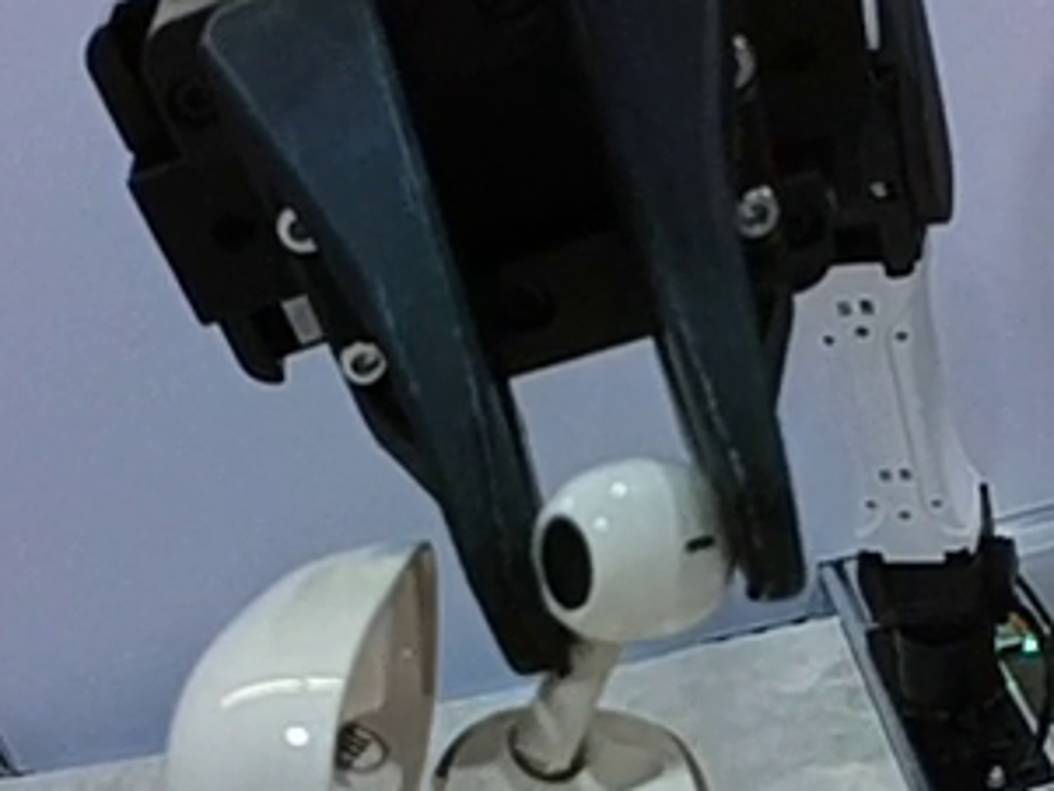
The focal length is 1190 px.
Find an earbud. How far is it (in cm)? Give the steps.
Position in the image: (632, 558)
Edge pixels: (537, 570), (719, 534)
Size in the image = sqrt((719 - 537)**2 + (570 - 534)**2) = 186 px
Actual size ~ 1.5 cm
Depth = focal length * actual size / size in the image = 1190 * 1.5 / 186 = 9.6 cm
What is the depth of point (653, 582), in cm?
9.4
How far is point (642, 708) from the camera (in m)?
0.795
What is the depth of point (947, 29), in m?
0.752
